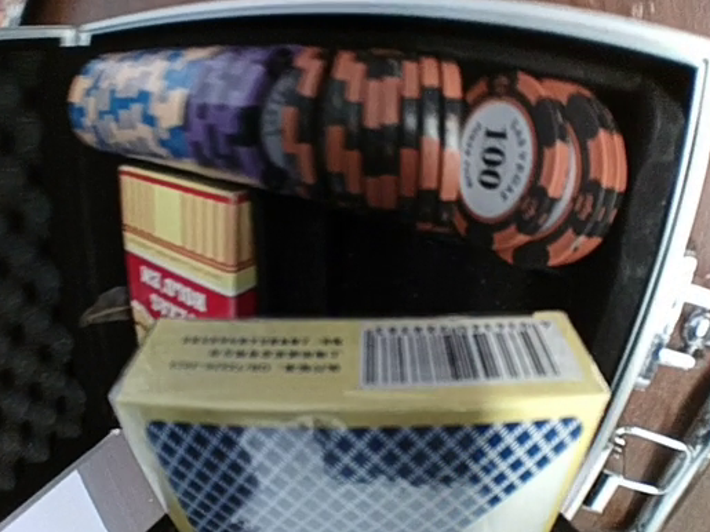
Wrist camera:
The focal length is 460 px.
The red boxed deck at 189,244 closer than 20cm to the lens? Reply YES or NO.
YES
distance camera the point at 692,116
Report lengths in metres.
Estimated at 0.065m.
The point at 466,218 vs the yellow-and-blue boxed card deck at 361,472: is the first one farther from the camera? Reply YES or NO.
YES
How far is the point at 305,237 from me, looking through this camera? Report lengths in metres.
It's about 0.138m away.
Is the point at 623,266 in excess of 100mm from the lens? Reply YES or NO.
NO
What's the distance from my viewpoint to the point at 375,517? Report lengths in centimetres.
6.1cm from the camera.
